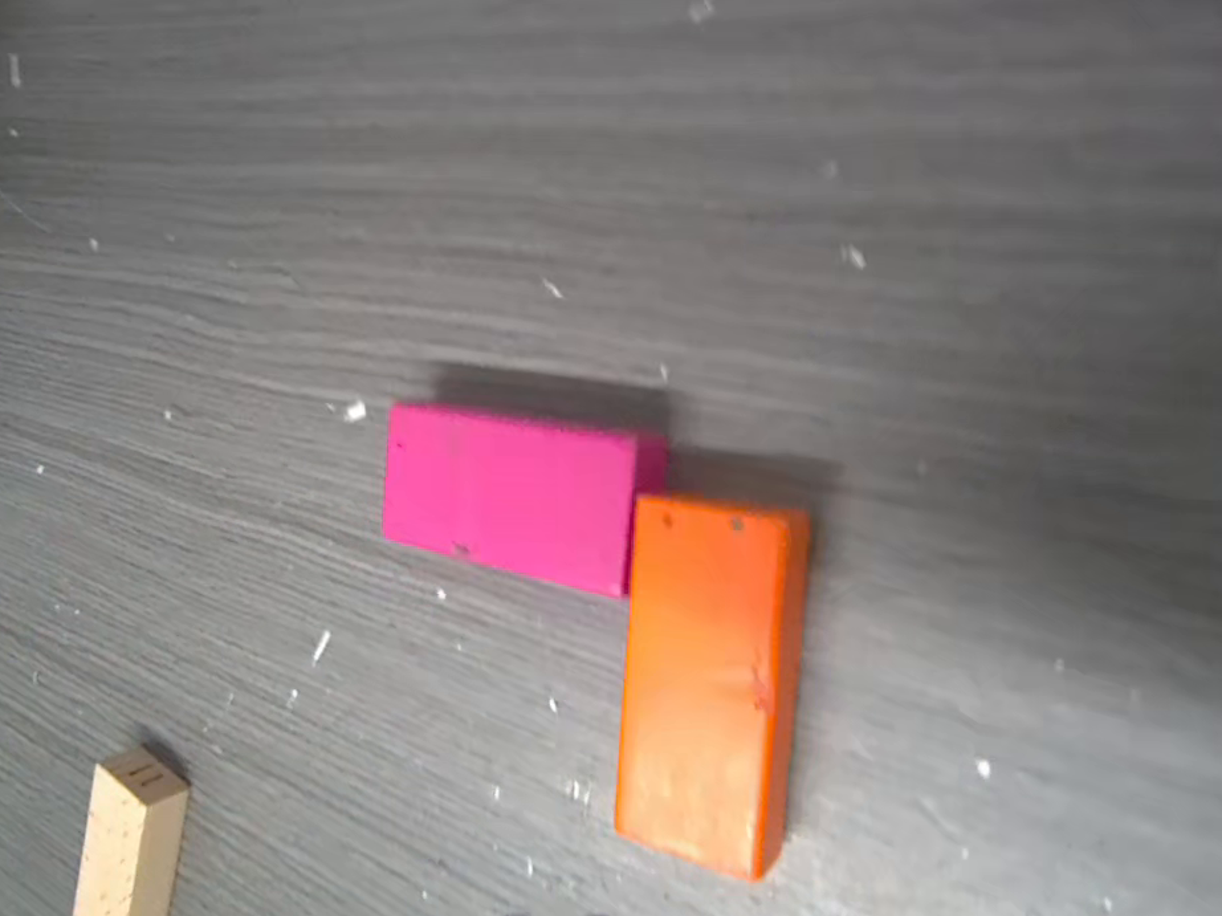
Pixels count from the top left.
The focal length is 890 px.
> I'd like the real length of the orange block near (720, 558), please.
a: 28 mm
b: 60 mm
b
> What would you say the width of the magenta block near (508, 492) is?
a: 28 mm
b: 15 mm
a
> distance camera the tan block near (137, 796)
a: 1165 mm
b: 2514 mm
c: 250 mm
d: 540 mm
c
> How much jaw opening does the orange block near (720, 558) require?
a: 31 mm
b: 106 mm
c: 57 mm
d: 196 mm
a
